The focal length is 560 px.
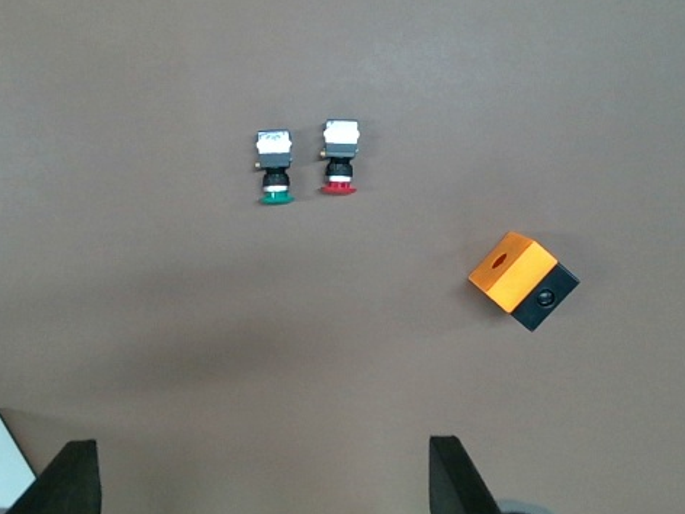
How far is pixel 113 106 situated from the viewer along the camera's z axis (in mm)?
600

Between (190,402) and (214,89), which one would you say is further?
(190,402)

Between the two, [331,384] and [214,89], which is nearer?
[214,89]

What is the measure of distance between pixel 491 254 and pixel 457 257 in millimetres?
36

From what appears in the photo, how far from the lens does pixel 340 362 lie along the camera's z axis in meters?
0.67

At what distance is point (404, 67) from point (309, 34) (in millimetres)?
108

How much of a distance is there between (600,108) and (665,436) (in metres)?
0.40

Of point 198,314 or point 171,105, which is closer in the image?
point 171,105

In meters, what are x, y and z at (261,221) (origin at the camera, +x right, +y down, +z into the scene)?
(-0.092, -0.040, 0.631)

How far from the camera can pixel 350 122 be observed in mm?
593

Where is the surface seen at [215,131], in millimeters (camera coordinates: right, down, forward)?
(-141, -139, 610)

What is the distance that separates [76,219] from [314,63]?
322mm

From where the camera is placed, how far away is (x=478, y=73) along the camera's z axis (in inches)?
23.99

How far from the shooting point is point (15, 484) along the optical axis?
632mm

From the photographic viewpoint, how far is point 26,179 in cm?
61.1

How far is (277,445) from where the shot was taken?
26.84 inches

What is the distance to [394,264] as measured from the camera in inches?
25.42

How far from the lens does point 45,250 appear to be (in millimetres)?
626

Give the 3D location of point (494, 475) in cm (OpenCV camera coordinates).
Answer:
(18.3, 26.5, 70.0)

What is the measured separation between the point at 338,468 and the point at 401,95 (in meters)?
0.45

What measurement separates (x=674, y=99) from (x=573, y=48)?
0.403 feet
